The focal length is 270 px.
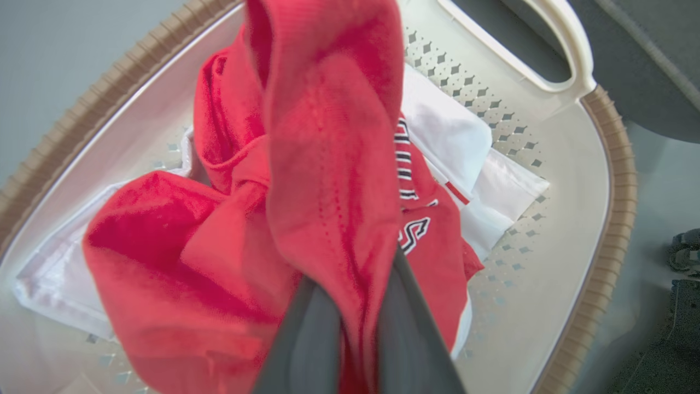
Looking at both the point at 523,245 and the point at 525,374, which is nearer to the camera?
the point at 525,374

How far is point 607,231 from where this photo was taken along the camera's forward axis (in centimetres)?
14.0

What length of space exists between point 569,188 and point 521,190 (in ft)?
0.102

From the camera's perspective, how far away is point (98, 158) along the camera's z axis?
0.111 m

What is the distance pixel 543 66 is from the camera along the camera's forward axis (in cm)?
32.1

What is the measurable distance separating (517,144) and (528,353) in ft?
0.435

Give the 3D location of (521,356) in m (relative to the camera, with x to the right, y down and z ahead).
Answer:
(0.089, 0.089, 0.138)

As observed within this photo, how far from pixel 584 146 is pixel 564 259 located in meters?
0.068

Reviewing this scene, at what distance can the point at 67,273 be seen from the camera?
0.362ft

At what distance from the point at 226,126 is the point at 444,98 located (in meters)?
0.127

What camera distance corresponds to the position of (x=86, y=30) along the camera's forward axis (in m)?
0.249

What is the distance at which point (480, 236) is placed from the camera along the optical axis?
20.5 cm

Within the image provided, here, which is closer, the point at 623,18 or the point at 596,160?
the point at 596,160

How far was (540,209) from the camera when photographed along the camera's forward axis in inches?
7.26

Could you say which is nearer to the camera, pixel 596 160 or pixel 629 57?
pixel 596 160

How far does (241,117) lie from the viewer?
0.368 feet

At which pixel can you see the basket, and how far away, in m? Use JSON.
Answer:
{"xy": [613, 192], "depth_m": 0.144}

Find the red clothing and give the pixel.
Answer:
(328, 136)

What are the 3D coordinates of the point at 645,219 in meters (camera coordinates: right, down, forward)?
(0.378, 0.040, 0.328)
